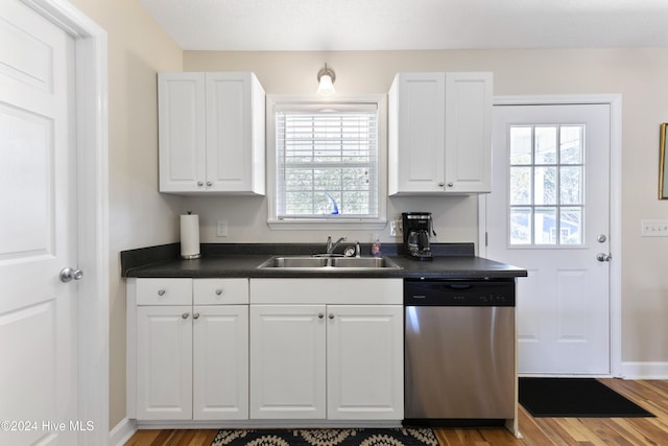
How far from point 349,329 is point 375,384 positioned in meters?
0.34

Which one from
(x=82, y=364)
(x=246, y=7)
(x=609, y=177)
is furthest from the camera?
(x=609, y=177)

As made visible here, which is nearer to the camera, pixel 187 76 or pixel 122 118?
pixel 122 118

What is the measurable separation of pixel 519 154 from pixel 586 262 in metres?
0.96

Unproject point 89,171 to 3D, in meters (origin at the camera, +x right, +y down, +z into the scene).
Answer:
(-1.17, -0.24, 1.52)

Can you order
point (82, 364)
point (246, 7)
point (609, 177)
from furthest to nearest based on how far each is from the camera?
point (609, 177)
point (246, 7)
point (82, 364)

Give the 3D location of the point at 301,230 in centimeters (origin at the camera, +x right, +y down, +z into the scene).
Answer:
(-25, 6, 245)

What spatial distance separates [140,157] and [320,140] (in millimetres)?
1221

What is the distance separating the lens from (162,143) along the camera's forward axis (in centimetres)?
205

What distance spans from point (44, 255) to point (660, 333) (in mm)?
3903

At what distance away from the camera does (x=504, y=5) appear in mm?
1937

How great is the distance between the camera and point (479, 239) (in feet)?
7.91

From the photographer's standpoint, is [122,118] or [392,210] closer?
[122,118]

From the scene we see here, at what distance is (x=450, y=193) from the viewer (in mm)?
2150

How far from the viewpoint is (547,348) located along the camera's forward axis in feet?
7.89

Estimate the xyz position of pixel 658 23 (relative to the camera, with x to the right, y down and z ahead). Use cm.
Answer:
(214, -132, 210)

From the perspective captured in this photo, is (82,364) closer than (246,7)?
Yes

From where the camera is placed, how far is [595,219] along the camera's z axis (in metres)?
2.40

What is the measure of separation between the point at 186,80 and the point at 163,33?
17.7 inches

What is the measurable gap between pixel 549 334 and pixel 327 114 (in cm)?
239

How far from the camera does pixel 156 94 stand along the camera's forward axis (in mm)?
2045

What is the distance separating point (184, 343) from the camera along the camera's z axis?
5.69ft

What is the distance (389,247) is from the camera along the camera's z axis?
7.89 ft
